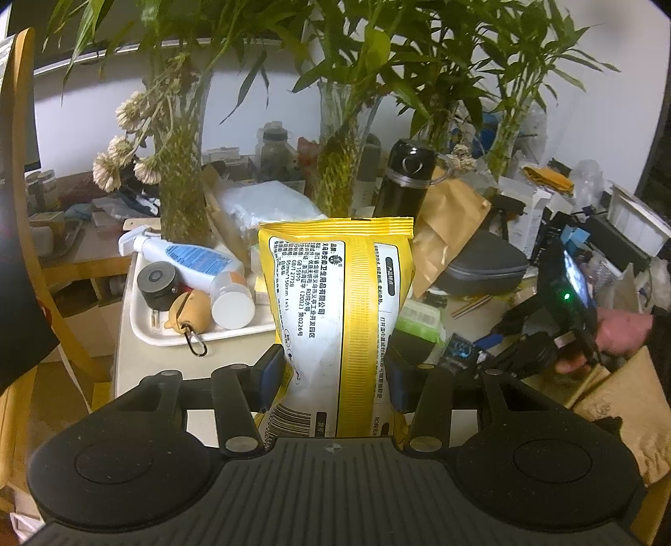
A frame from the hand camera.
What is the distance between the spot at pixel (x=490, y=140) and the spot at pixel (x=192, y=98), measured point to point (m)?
1.057 m
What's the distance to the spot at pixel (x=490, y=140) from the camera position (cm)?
98.6 cm
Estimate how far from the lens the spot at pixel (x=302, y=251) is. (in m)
0.137 m
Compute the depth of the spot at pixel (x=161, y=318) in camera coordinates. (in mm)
373 mm
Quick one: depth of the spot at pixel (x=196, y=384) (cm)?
9.2 cm
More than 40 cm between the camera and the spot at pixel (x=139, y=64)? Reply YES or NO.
YES
